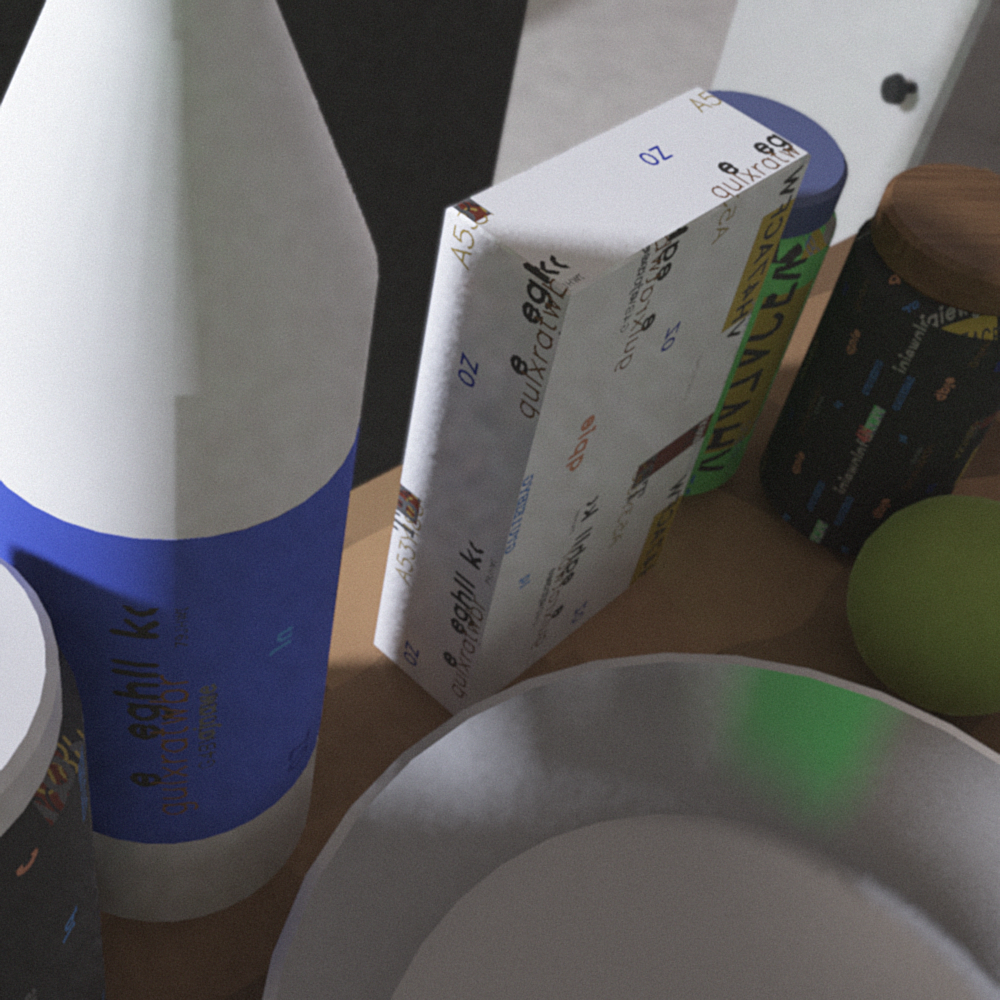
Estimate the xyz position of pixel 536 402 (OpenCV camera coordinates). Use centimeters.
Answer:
(0.8, -2.3, 32.7)

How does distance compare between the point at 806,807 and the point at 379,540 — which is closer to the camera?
the point at 806,807

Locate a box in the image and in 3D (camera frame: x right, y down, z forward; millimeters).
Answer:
(573, 383), at (17, -27, 332)

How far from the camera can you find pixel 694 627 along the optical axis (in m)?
0.46

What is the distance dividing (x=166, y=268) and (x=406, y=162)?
71.7 cm

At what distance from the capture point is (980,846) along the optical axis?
39.0 cm

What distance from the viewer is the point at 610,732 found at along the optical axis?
392mm

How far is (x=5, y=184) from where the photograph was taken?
225 millimetres

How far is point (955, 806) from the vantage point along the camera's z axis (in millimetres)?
392

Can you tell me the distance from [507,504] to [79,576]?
0.395 ft

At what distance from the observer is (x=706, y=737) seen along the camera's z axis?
1.312 ft

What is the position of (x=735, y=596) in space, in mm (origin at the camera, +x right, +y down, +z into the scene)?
(79, 32, 473)

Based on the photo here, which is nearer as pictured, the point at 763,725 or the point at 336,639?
the point at 763,725

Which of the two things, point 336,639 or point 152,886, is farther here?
point 336,639

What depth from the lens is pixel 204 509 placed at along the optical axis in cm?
25.2

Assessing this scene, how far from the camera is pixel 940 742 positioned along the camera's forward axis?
39.2 cm

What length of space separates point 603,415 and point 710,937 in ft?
0.47

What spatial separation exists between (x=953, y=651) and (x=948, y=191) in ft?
0.46
